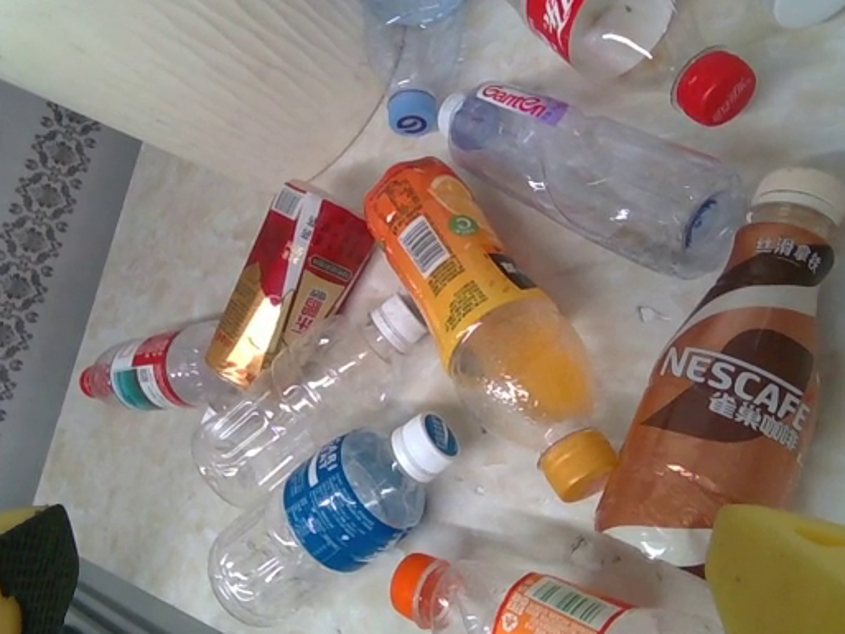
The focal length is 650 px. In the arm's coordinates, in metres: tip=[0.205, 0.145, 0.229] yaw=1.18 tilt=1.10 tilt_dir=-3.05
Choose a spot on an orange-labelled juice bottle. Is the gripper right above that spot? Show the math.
Orange-labelled juice bottle: pixel (513, 353)
Going straight down, the gripper lands at: (783, 579)
Error right in the picture: about -0.073 m
Error up in the picture: about 0.092 m
Picture right, in the arm's axes = (cos(yaw), sin(yaw)) = (cos(1.18), sin(1.18)) = (0.381, 0.925)
Picture up, in the arm's axes = (-sin(yaw), cos(yaw)) = (-0.925, 0.381)
Move = error right * picture right + error up * picture up = -0.073 * (0.381, 0.925) + 0.092 * (-0.925, 0.381) = (-0.113, -0.032) m
New position = tip + move = (0.205, 0.145) + (-0.113, -0.032) = (0.092, 0.113) m
Distance to move = sqrt((-0.113)^2 + (-0.032)^2) = 0.117 m
Lined up (within 0.02 m)? 0.117 >= 0.02, so no
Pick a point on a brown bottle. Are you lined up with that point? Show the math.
Brown bottle: pixel (722, 430)
Going straight down, the gripper lands at: (783, 579)
Error right in the picture: about 0.005 m, after correcting for the viewing angle (in raw pixels, the point is left of the landing spot)
Error up in the picture: about 0.044 m
Picture right, in the arm's axes = (cos(yaw), sin(yaw)) = (cos(1.18), sin(1.18)) = (0.381, 0.925)
Picture up, in the arm's axes = (-sin(yaw), cos(yaw)) = (-0.925, 0.381)
Move = error right * picture right + error up * picture up = 0.005 * (0.381, 0.925) + 0.044 * (-0.925, 0.381) = (-0.039, 0.021) m
New position = tip + move = (0.205, 0.145) + (-0.039, 0.021) = (0.166, 0.166) m
Distance to move = sqrt((-0.039)^2 + 0.021^2) = 0.044 m
Lined up (within 0.02 m)? 0.044 >= 0.02, so no
